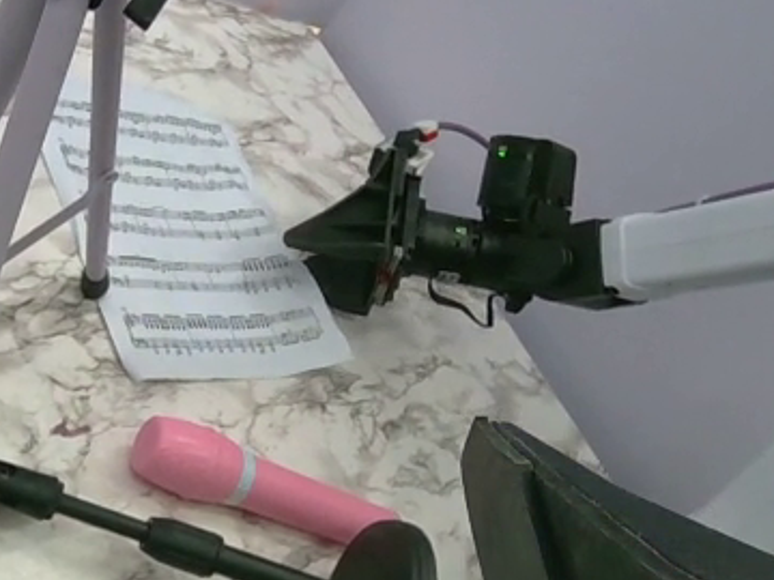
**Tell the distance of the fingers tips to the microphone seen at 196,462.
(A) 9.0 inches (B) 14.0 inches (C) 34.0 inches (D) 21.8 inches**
B

